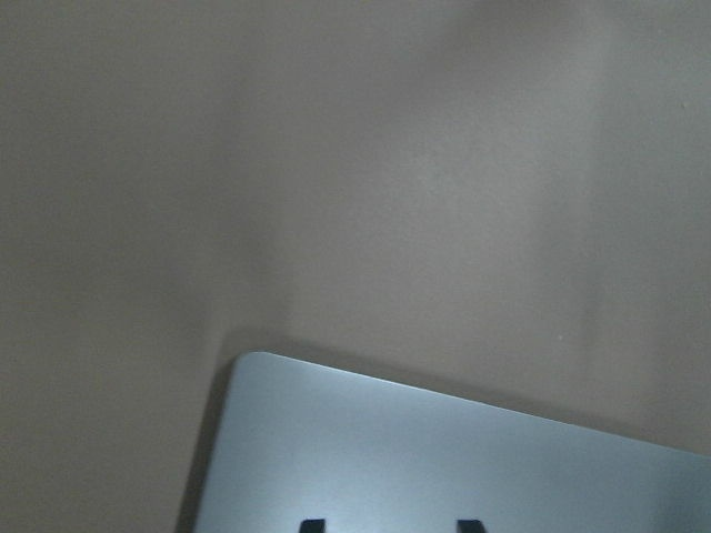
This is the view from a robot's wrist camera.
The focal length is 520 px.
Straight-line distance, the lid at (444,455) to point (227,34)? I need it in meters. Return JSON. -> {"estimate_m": 0.226}
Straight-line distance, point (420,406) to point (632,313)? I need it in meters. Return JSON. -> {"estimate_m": 0.151}
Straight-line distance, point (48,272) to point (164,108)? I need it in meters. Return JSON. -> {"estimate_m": 0.086}
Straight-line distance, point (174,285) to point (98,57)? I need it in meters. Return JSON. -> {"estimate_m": 0.104}
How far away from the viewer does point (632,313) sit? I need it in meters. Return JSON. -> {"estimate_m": 0.307}
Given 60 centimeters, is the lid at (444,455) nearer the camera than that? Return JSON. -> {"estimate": true}
